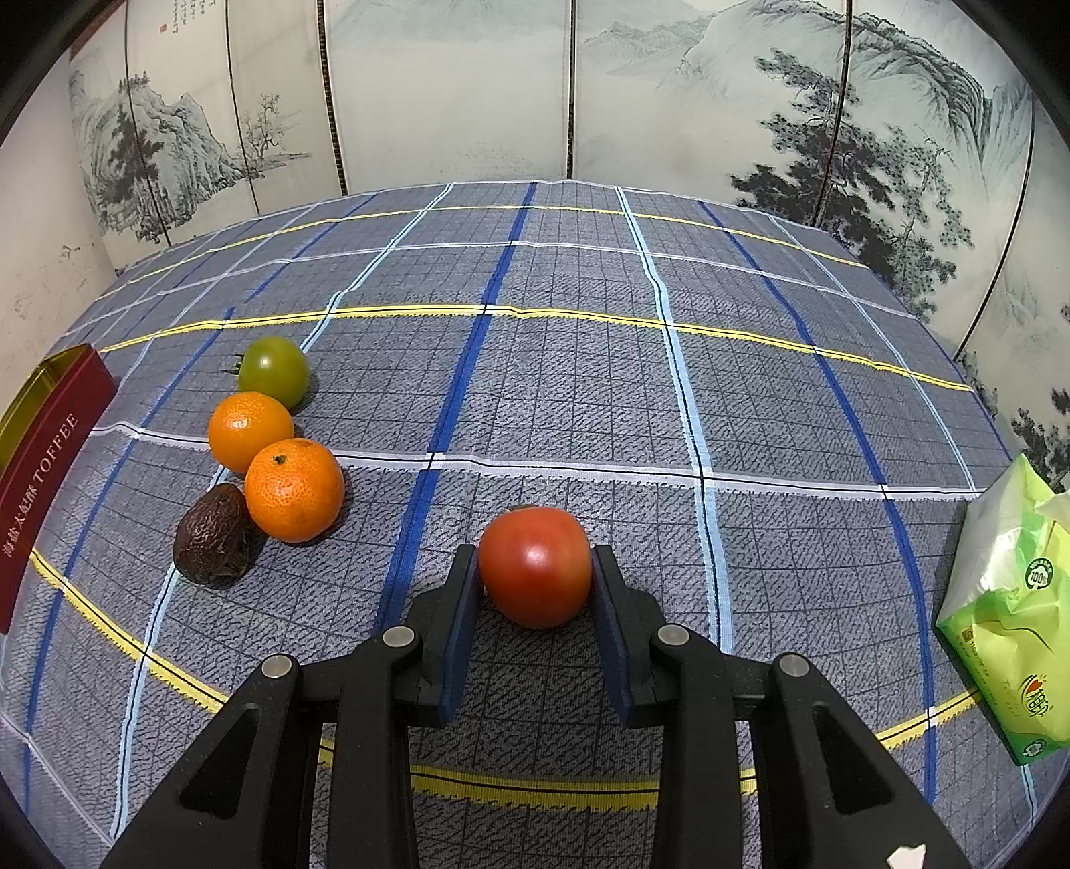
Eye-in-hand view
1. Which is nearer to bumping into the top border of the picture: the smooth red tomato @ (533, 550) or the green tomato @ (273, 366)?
the green tomato
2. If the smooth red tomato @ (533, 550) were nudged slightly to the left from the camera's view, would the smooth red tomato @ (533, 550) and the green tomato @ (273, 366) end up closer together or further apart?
closer together
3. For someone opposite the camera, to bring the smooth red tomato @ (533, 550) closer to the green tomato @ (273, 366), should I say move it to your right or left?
right
